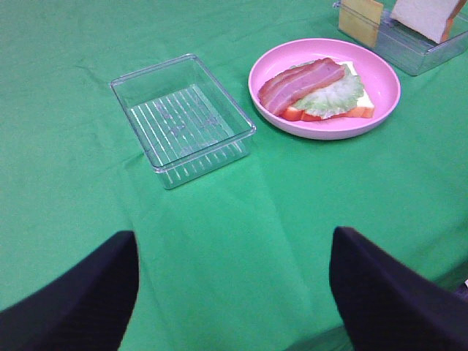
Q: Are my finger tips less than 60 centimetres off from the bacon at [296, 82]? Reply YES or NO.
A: YES
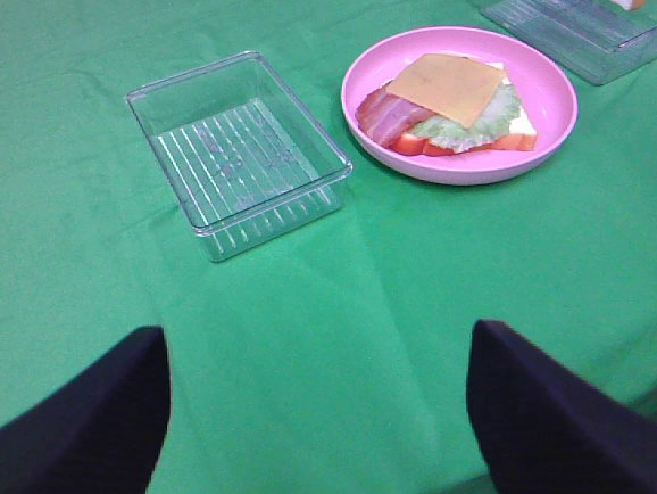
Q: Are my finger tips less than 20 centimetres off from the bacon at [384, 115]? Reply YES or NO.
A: NO
